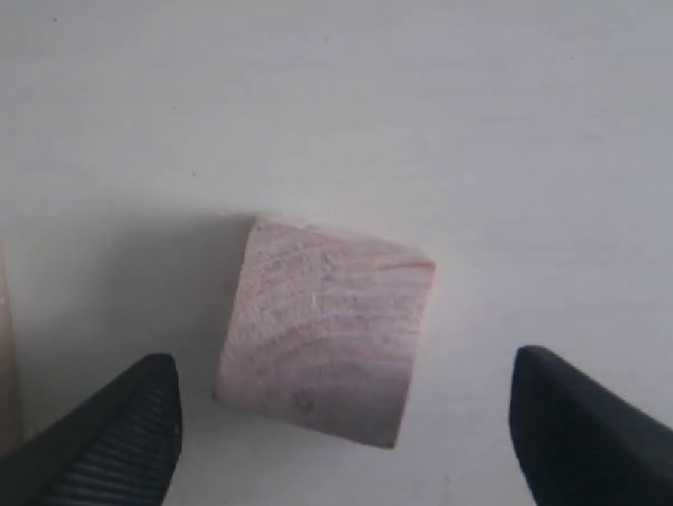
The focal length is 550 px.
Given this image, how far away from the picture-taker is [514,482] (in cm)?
15.6

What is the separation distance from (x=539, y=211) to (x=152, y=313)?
11.2 centimetres

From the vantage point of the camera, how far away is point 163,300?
6.26 inches

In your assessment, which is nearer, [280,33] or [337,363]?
[337,363]

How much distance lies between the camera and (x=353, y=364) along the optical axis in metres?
0.12

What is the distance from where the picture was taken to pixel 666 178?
148 millimetres

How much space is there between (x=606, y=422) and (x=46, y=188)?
0.494 ft

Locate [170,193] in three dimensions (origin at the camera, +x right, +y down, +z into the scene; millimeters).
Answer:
(-47, -17, 157)

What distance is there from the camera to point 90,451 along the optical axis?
9.8cm

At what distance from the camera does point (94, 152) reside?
157 millimetres

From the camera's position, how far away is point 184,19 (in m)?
0.15

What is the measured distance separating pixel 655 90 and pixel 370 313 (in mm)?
101

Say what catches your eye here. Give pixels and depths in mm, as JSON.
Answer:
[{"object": "small wood cube", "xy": [324, 343], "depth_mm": 116}]

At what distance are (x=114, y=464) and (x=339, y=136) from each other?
0.315ft

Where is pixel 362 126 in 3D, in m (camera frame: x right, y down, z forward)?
(0.007, -0.035, 0.152)

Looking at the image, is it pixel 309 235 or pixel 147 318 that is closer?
pixel 309 235

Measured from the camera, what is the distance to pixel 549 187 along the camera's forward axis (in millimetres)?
150
